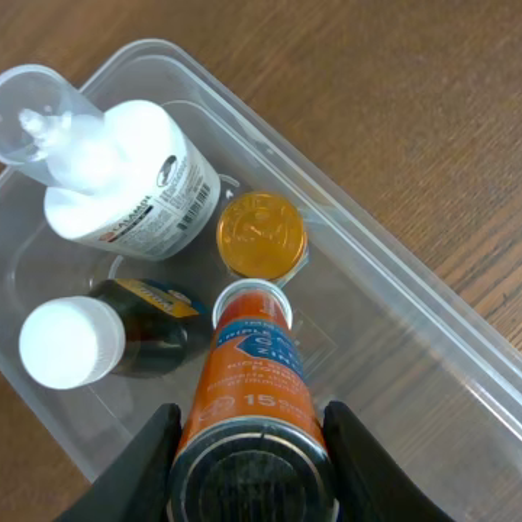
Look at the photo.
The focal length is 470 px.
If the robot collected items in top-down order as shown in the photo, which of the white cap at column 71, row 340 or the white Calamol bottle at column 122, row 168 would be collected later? the white cap
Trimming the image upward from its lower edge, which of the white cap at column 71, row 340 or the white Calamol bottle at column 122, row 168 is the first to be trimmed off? the white cap
